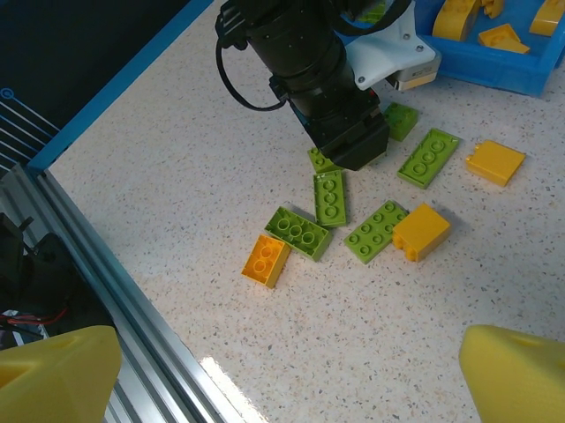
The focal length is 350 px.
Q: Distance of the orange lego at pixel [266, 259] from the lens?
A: Around 35.6 centimetres.
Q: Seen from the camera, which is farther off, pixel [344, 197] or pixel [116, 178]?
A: Farther: pixel [116, 178]
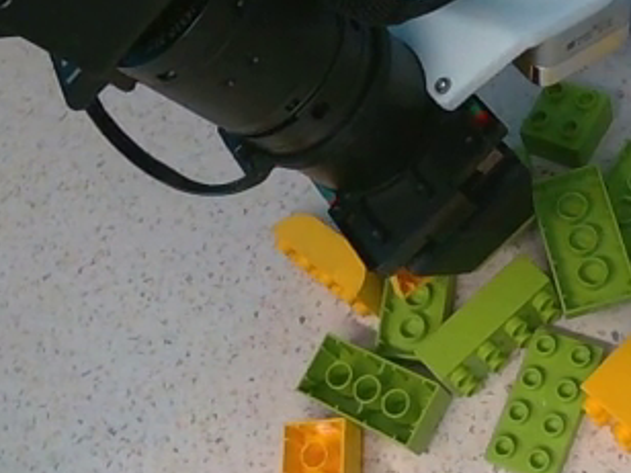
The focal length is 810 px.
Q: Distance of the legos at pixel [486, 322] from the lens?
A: Around 34.0 centimetres.
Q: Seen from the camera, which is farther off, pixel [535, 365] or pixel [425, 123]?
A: Farther: pixel [535, 365]
